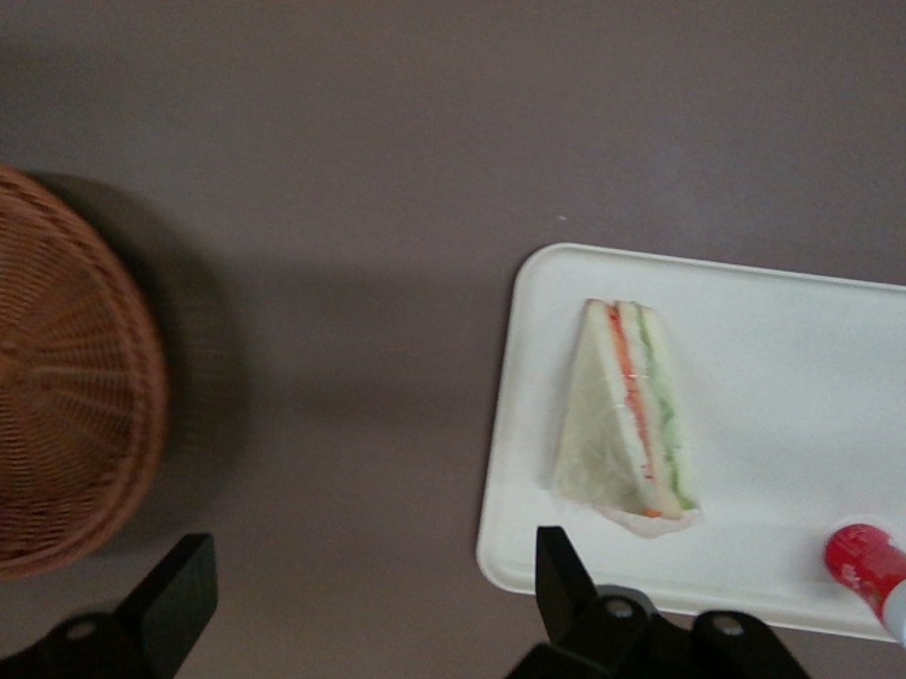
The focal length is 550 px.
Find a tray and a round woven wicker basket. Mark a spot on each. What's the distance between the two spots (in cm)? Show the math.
Tray: pixel (790, 360), depth ≈ 38.4 cm
Round woven wicker basket: pixel (82, 375), depth ≈ 39.9 cm
Difference across the image ≈ 50.9 cm
Depth difference = 39.9 − 38.4 = 1.5 cm
Total distance = √(difference across the image² + depth difference²) = √(50.9² + 1.5²) = 50.9 cm
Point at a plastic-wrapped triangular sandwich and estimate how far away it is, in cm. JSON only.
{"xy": [620, 456], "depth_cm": 33.5}
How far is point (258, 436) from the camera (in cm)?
41.5
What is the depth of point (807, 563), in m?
0.411
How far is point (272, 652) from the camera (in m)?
0.452
